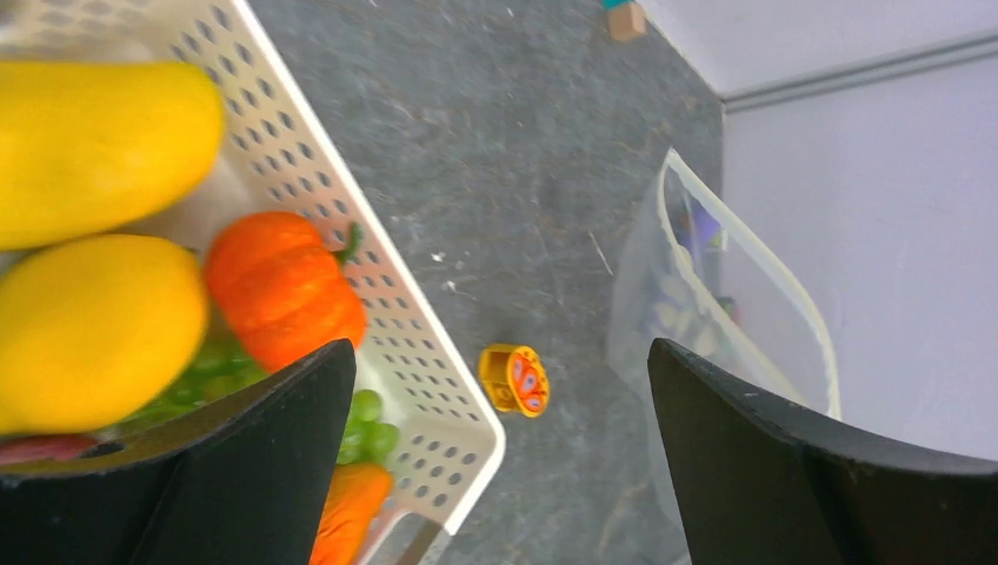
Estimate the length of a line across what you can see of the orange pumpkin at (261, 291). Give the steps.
Real span ~ 5.7 cm
Opposite edges: (212, 297), (349, 283)
Span in the image = sqrt((349 - 212)**2 + (297 - 283)**2) = 138 px
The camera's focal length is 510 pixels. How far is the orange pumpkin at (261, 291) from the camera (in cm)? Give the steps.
Distance = focal length * real span / span in the image = 510 * 5.7 / 138 = 21.1 cm
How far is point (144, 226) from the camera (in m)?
0.239
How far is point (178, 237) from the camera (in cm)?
25.1
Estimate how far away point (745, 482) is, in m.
0.089
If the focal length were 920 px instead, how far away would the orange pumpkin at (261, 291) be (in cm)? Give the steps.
Distance = focal length * real span / span in the image = 920 * 5.7 / 138 = 38.0 cm
